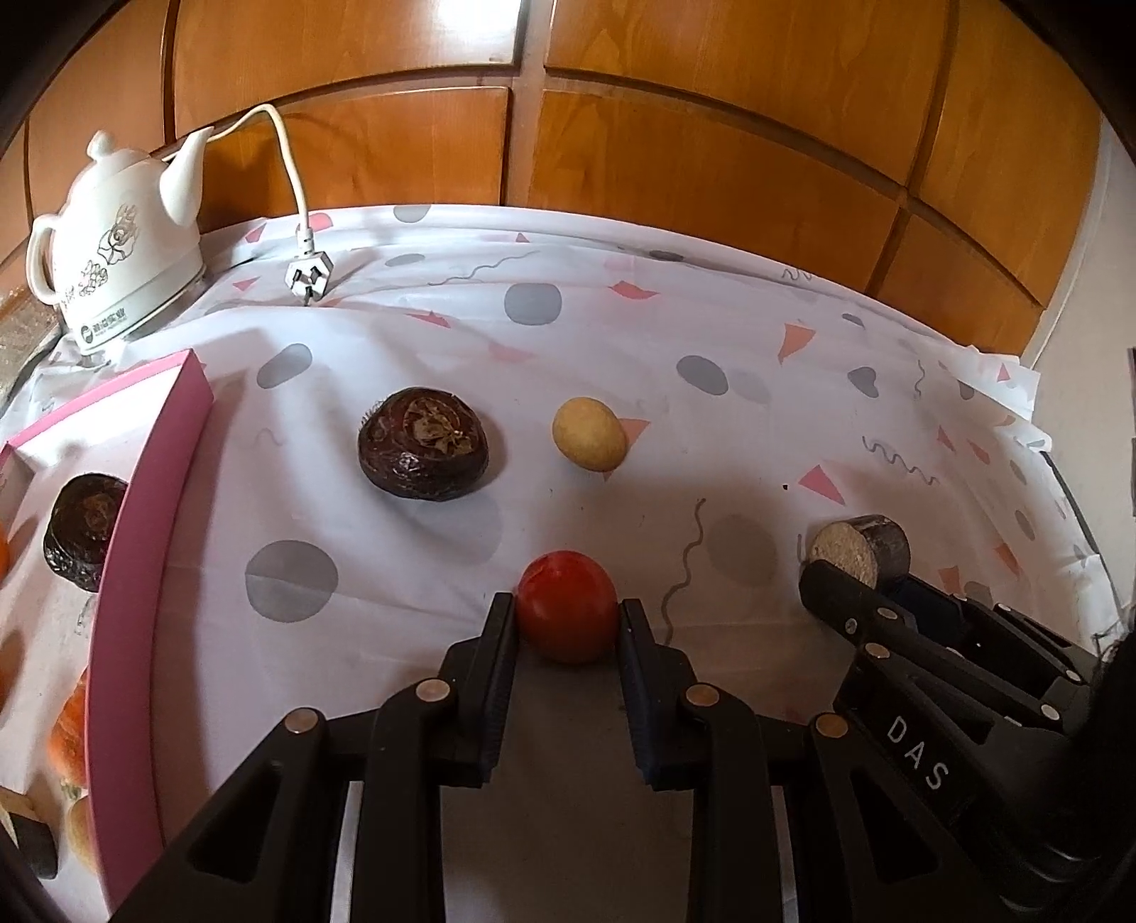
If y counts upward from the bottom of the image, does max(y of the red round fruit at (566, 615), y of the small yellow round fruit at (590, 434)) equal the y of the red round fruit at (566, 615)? No
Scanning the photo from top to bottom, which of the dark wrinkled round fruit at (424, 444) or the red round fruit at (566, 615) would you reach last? The red round fruit
